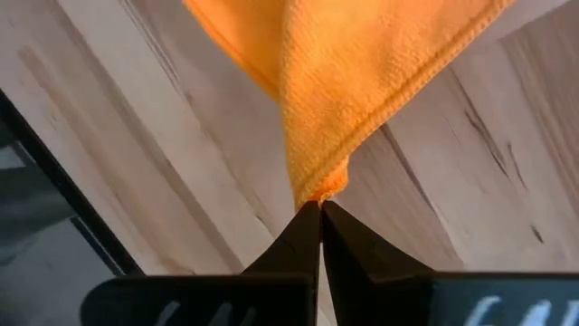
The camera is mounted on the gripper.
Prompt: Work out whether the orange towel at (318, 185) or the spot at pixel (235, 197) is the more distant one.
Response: spot at pixel (235, 197)

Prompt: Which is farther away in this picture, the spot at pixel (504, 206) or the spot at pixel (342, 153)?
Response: spot at pixel (504, 206)

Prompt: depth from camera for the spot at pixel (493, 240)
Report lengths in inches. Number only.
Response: 6.0

